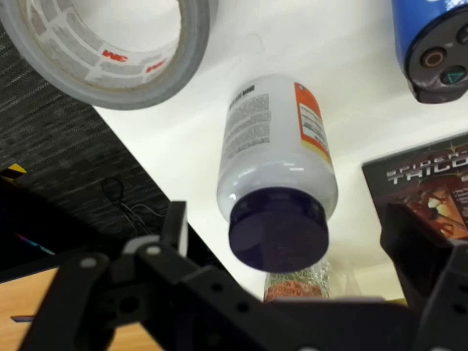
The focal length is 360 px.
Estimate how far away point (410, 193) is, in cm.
23.8
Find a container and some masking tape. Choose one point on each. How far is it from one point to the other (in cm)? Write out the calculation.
Container: pixel (273, 142), depth ≈ 17.1 cm
Masking tape: pixel (136, 94), depth ≈ 19.9 cm
Offset in the image plane ≈ 7.7 cm
Depth offset = 19.9 − 17.1 = 2.8 cm
Straight-line distance = √(offset in the image plane² + depth offset²) = √(7.7² + 2.8²) = 8.2 cm
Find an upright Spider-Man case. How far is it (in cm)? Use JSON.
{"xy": [458, 194], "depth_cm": 22.3}
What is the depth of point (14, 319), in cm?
60.7
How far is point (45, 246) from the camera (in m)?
1.465
